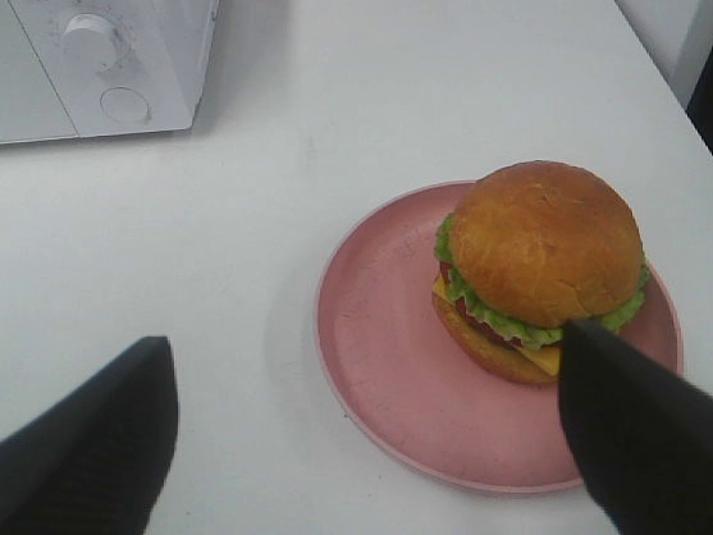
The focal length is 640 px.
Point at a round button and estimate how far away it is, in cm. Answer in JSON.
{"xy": [123, 105], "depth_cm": 50.4}
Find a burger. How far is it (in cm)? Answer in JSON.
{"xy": [539, 250], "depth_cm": 32.1}
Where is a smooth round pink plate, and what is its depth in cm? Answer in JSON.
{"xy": [481, 431], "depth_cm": 35.3}
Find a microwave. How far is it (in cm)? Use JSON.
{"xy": [83, 19], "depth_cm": 44.0}
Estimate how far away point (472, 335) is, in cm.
36.1
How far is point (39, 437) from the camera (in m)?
0.082
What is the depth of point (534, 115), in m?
0.535
